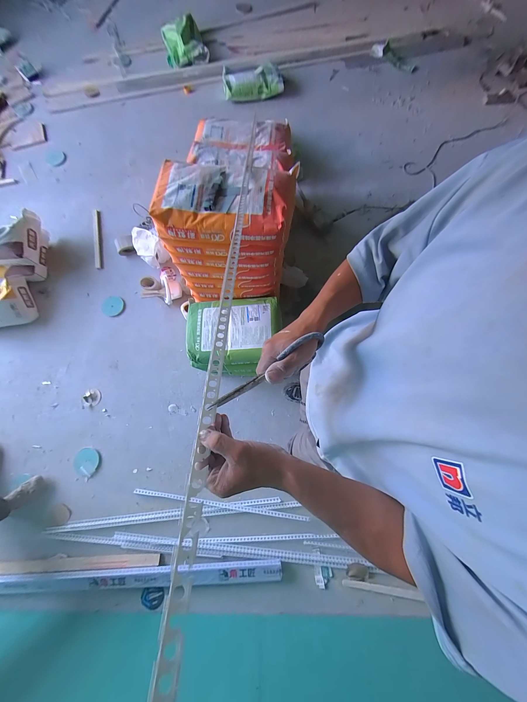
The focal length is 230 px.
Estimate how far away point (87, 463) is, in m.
1.267
